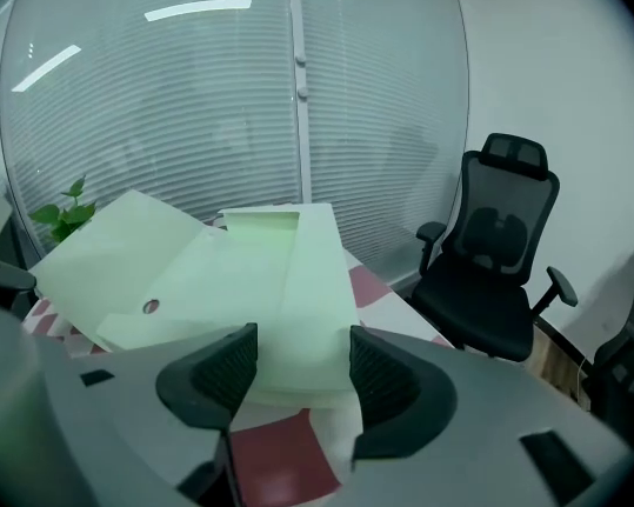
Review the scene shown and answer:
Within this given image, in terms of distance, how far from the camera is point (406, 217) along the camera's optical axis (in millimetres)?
888

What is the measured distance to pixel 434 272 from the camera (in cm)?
73.2

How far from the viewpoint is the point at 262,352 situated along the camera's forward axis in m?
0.100

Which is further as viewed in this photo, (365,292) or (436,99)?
(436,99)

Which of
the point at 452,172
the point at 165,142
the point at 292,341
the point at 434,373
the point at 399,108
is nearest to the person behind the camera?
the point at 434,373

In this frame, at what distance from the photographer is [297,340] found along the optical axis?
0.348ft

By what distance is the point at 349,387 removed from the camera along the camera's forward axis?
0.086 meters

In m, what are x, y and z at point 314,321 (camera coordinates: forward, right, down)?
(0.114, -0.001, 0.045)

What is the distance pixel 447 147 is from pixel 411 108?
0.390m

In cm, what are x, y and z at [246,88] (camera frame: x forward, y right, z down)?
(35.2, -18.9, -45.7)

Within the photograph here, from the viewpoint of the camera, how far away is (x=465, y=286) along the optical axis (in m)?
0.664

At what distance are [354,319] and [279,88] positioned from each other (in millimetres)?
601

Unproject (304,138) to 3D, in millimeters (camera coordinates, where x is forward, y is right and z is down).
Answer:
(472, -35, -348)

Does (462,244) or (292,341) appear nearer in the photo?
(292,341)

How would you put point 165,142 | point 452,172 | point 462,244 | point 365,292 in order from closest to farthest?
point 365,292 < point 165,142 < point 462,244 < point 452,172

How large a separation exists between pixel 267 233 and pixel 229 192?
0.855 feet

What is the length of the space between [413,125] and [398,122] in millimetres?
104

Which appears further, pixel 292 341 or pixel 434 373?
pixel 292 341

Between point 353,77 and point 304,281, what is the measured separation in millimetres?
687

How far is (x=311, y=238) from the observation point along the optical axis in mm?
183

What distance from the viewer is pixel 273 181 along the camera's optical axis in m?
0.530

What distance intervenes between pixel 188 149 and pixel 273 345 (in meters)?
0.546

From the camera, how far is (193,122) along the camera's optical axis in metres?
0.341
